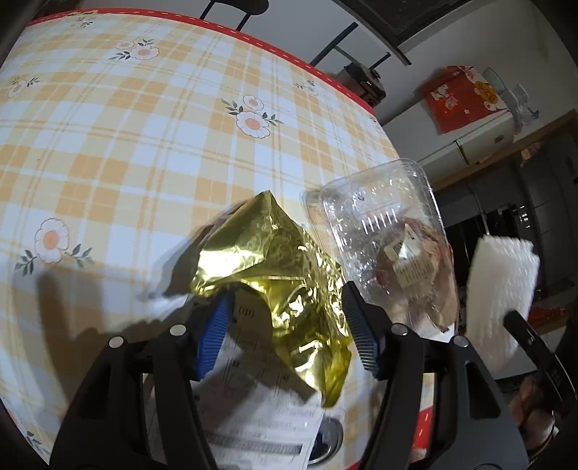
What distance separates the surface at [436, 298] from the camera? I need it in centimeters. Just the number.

21.9

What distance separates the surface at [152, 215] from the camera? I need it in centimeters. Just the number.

12.9

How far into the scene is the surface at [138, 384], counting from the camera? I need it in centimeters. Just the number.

5.2

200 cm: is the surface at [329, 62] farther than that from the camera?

no

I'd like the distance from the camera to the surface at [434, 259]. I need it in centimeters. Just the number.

21.4

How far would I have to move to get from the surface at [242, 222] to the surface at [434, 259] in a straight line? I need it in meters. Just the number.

0.217

